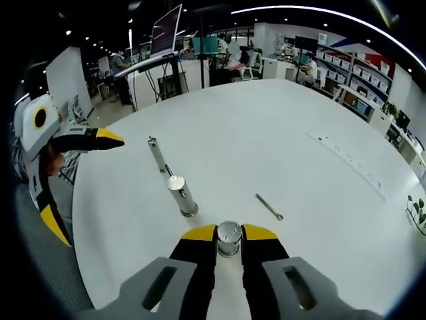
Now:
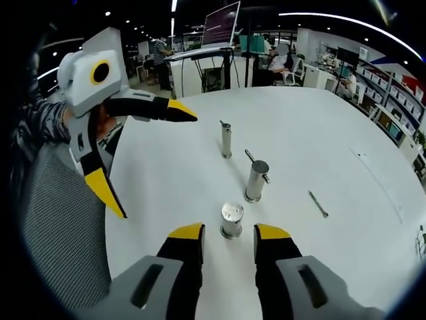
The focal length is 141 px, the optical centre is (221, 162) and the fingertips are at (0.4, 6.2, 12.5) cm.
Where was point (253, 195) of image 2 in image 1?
[187, 209]
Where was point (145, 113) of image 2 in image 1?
[81, 146]
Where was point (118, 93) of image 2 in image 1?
[58, 132]
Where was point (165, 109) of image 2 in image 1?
[95, 140]
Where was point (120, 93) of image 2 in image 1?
[60, 131]
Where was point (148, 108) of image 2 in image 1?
[82, 141]
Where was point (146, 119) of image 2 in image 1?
[84, 151]
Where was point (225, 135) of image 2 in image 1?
[153, 149]
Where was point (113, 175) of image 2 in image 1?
[74, 207]
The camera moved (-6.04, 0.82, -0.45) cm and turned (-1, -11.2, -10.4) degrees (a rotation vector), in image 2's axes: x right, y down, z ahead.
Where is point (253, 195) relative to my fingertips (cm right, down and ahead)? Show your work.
In image 1: (187, 209)
Lens distortion: too large to triangulate
Estimated depth ≈ 17.5 cm
Right of the camera ≈ 4.2 cm
Down from the camera ≈ 4.1 cm
From the fingertips = (right, down, depth) − fingertips = (4.2, 4.1, 17.5) − (0.4, 6.2, 12.5) = (3.8, -2.1, 5.0) cm
Between the fingers? no
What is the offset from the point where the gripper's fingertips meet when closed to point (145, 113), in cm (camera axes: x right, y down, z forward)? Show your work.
In image 1: (81, 146)
Lens distortion: too large to triangulate
Estimated depth ≈ 16.2 cm
Right of the camera ≈ -10.3 cm
Down from the camera ≈ -6.8 cm
From the fingertips = (right, down, depth) − fingertips = (-10.3, -6.8, 16.2) − (0.4, 6.2, 12.5) = (-10.7, -13.0, 3.7) cm
Between the fingers? no
